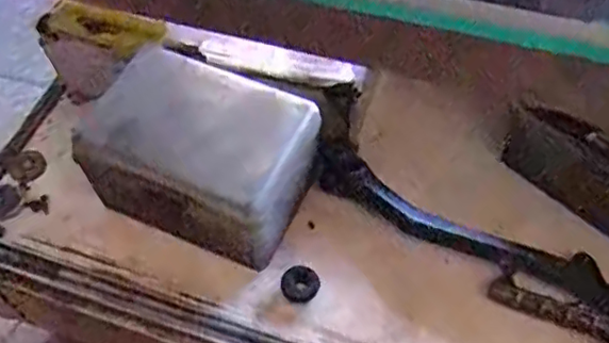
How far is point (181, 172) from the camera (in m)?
0.330
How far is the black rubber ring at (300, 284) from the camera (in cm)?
36.1
